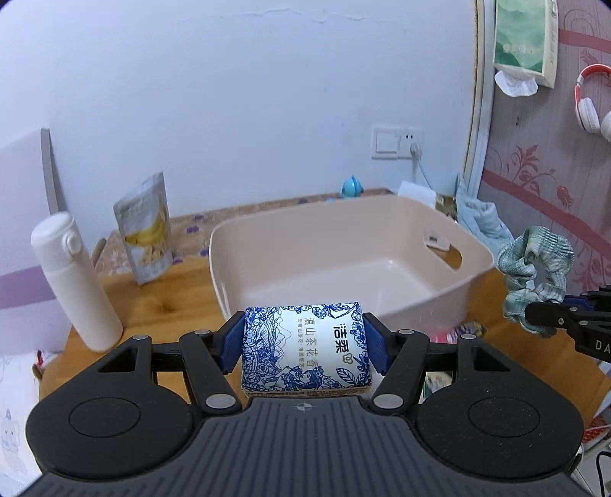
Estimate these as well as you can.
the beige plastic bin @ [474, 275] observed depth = 24.5 cm
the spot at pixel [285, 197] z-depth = 70.2 cm
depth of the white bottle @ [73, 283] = 24.0 cm
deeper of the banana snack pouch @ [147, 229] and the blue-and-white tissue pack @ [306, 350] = The banana snack pouch
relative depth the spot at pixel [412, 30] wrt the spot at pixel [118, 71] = 14.1 cm
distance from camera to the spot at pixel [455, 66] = 63.9 cm
